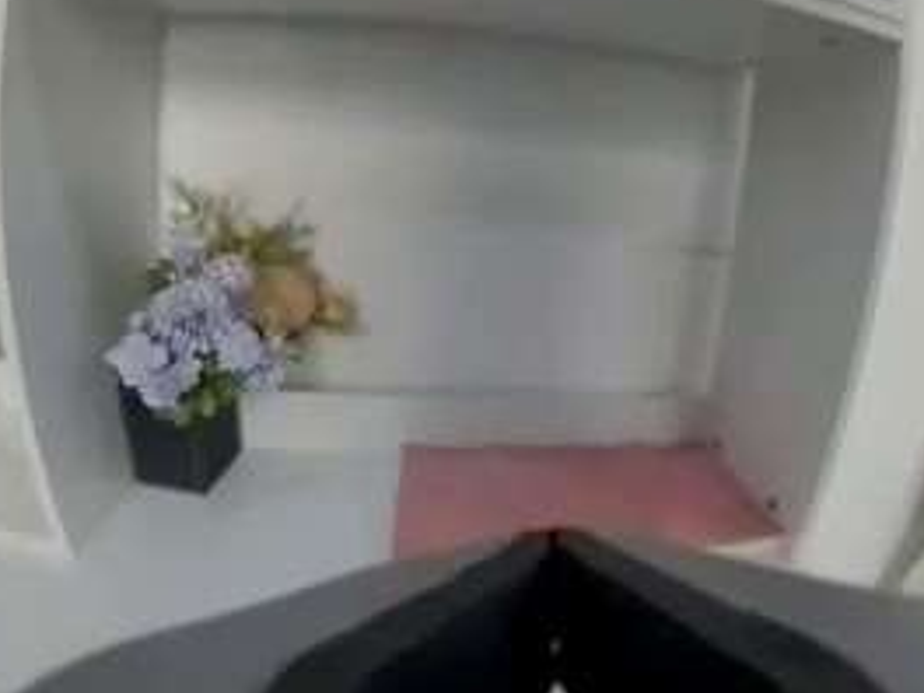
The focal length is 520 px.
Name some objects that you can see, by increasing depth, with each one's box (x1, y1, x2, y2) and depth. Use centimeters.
- flower bouquet: [108, 182, 354, 494], 40.6 cm
- black flower pot: [116, 385, 242, 494], 46.1 cm
- pink mat: [392, 444, 780, 560], 50.8 cm

